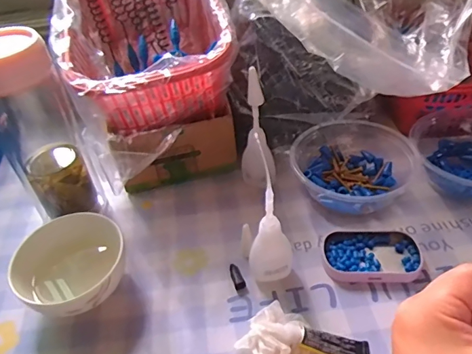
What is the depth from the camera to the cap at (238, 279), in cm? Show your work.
Edge pixels: (231, 263), (241, 289)
True span parallel to the image plane ≈ 2.4 cm
Span in pixels = √((241 - 231)² + (289 - 263)²) = 28 px
Focal length ≈ 420 px
Distance = focal length × true span / span in pixels = 420 × 2.4 / 28 = 36.0 cm
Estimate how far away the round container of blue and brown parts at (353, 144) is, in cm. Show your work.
Edge pixels: (289, 164), (420, 164)
True span parallel to the image plane ≈ 13.1 cm
Span in pixels = 420 - 289 = 131 px
Distance = focal length × true span / span in pixels = 420 × 13.1 / 131 = 42.0 cm
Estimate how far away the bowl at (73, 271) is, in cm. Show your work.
Edge pixels: (8, 266), (124, 266)
True span parallel to the image plane ≈ 9.4 cm
Span in pixels = 124 - 8 = 116 px
Distance = focal length × true span / span in pixels = 420 × 9.4 / 116 = 34.0 cm
